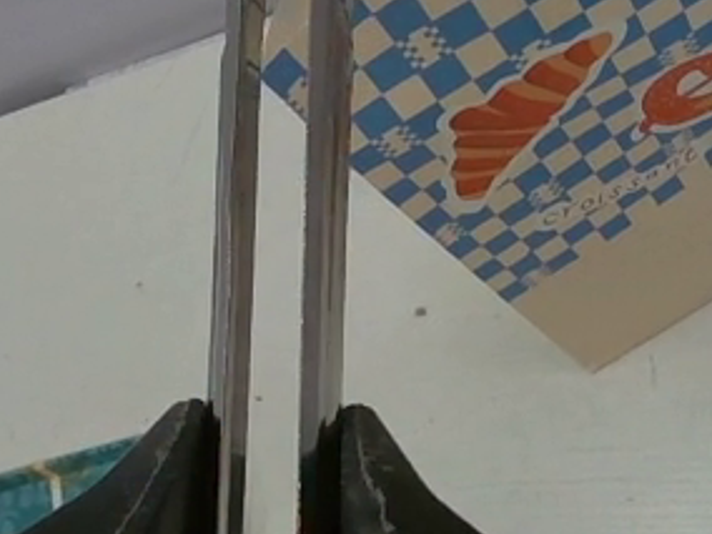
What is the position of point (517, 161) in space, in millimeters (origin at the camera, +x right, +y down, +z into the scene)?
(54, -35, 335)

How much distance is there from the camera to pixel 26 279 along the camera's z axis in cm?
70.5

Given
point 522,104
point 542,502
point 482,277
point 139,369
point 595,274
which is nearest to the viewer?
point 522,104

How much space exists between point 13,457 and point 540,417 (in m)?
0.370

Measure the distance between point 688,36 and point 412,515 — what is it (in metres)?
0.247

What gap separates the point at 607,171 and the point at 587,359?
5.60 inches

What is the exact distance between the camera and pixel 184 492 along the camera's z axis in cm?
11.6

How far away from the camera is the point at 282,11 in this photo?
0.889 feet

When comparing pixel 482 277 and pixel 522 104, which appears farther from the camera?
pixel 482 277

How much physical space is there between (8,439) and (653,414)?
1.416ft

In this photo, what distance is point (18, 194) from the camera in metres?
0.737

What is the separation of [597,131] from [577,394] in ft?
0.612

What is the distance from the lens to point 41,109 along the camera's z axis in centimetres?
75.6

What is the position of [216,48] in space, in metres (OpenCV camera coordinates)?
(-0.096, -0.150, 0.680)

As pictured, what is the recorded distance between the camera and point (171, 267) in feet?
2.094

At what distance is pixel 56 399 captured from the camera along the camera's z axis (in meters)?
0.653

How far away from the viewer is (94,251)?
67.8cm

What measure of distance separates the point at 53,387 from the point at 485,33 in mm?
472

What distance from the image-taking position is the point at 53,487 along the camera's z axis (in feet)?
2.050

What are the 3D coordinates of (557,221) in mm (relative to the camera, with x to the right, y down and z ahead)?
(75, -17, 371)

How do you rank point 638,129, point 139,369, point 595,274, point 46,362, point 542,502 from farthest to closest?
point 46,362 > point 139,369 > point 542,502 > point 595,274 > point 638,129

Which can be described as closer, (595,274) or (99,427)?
(595,274)

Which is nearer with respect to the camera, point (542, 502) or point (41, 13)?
point (542, 502)
